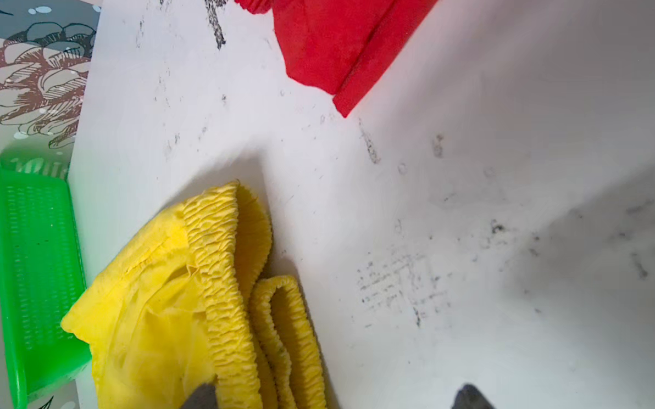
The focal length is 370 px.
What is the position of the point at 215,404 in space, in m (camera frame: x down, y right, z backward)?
(0.047, -0.028, -0.095)

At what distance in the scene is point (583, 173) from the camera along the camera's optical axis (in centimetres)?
10.2

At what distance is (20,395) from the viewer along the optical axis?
1.698 ft

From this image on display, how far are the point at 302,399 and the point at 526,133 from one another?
0.151 metres

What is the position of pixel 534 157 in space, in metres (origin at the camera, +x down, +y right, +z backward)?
(-0.014, 0.063, -0.111)

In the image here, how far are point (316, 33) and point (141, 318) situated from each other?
225 mm

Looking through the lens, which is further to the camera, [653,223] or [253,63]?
[253,63]

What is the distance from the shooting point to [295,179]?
0.647 ft

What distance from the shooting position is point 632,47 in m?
0.091

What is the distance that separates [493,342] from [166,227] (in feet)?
0.668

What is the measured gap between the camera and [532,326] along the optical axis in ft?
0.382

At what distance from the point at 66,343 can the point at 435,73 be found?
2.152 ft

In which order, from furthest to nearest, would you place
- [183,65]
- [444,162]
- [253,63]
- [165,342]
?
1. [183,65]
2. [165,342]
3. [253,63]
4. [444,162]

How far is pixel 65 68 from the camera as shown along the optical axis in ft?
1.787

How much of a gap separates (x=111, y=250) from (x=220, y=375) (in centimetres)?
38.2

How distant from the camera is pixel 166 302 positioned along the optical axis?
0.256m

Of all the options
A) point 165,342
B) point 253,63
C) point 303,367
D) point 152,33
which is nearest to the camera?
point 303,367

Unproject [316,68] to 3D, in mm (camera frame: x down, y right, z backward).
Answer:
(-52, -4, -149)

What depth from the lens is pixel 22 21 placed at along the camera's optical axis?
0.471 metres

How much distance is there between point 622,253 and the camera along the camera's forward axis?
0.098 metres

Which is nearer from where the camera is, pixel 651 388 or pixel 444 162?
pixel 651 388

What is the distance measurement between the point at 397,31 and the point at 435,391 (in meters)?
0.128

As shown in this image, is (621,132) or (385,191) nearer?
(621,132)
